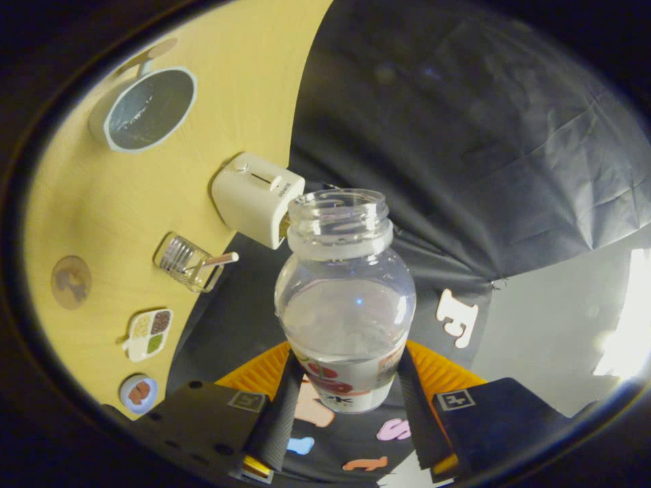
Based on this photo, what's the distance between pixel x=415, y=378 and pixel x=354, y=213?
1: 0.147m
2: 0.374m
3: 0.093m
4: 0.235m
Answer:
3
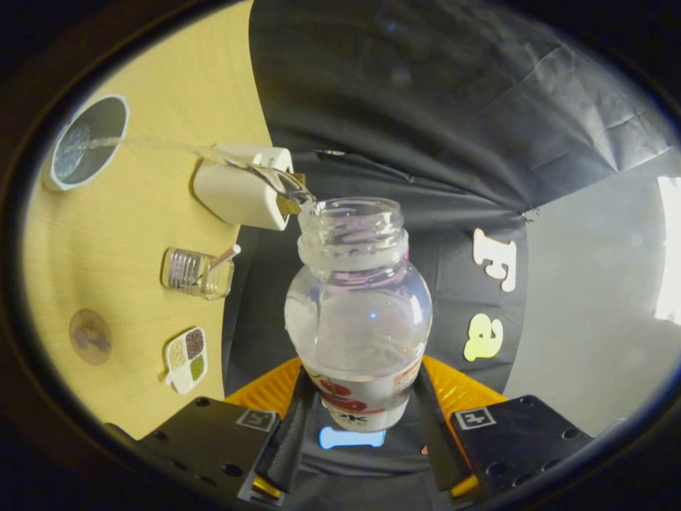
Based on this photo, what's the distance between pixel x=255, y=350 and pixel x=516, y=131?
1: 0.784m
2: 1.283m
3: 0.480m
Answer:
2
